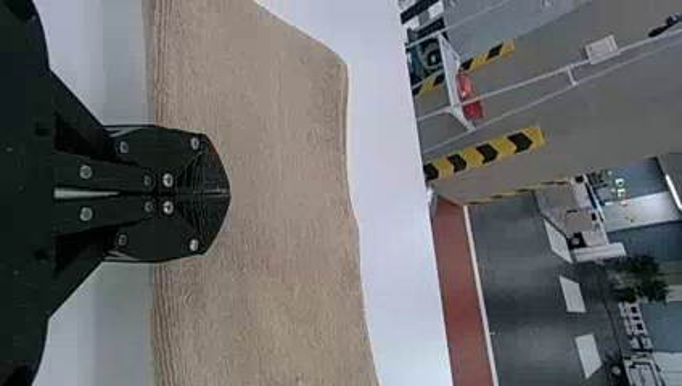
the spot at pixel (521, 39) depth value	2.10 metres
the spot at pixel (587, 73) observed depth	1.80 metres
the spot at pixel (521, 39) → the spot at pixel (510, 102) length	0.42 metres
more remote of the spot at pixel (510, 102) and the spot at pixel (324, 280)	the spot at pixel (510, 102)
